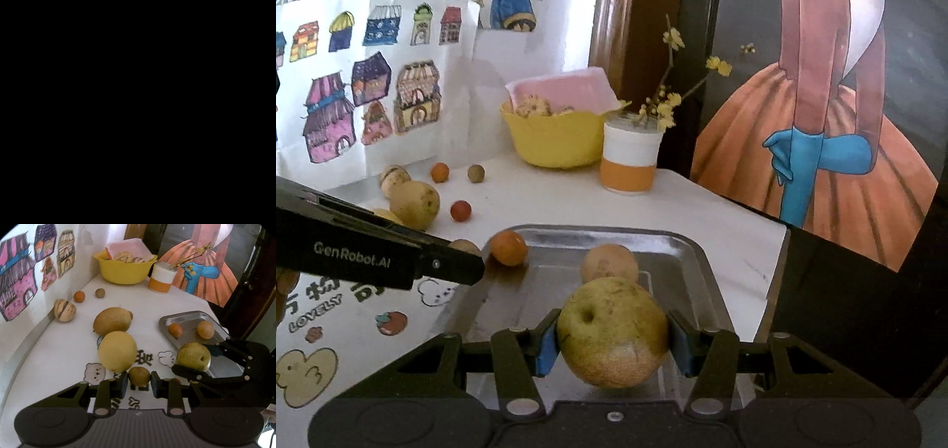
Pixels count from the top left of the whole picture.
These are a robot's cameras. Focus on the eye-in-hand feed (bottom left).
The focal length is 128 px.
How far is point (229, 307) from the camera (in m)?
0.78
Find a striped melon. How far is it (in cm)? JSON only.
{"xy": [64, 310], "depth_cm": 20.5}
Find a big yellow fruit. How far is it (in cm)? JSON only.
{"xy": [117, 351], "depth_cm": 16.0}
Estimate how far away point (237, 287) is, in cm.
64.8
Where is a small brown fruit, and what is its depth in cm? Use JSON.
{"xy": [139, 376], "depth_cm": 13.4}
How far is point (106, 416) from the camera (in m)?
0.06
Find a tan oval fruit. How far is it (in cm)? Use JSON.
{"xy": [111, 321], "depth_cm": 19.9}
